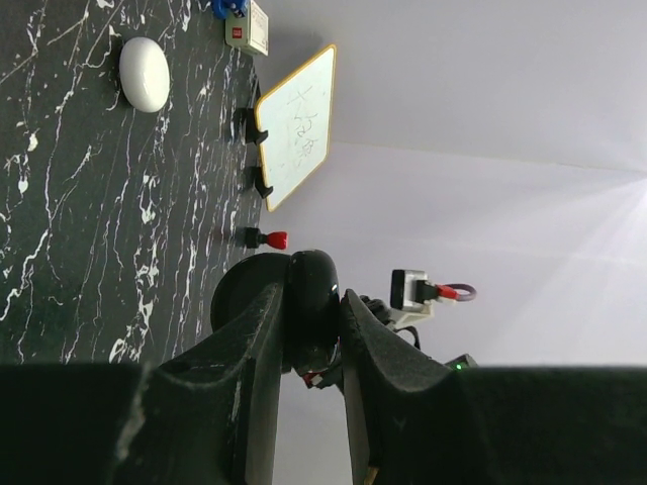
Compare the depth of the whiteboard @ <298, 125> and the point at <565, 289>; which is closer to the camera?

whiteboard @ <298, 125>

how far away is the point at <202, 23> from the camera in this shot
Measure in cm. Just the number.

42.1

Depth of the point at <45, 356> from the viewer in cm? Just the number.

21.5

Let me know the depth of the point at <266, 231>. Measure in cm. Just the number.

92.0

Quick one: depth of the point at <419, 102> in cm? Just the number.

82.0

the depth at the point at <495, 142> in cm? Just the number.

92.2

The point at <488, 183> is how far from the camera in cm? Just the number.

95.4

